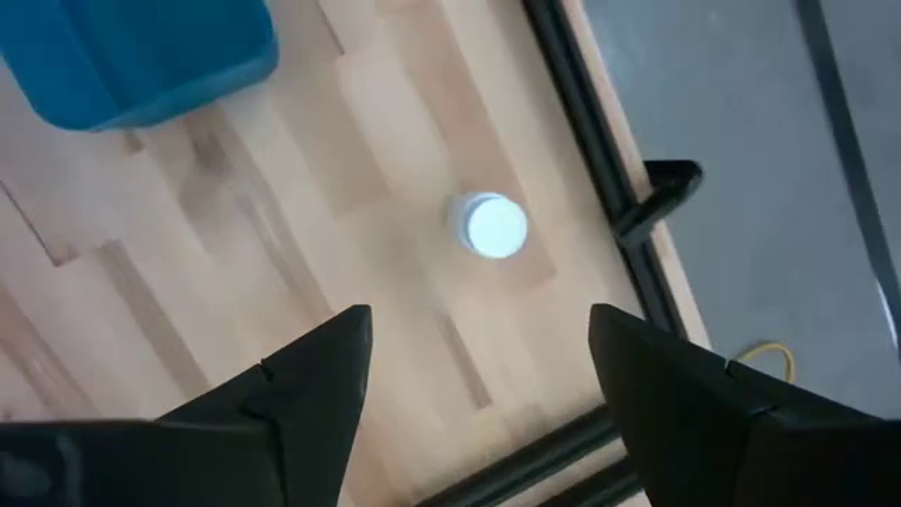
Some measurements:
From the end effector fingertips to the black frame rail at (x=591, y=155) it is 25.8 cm.
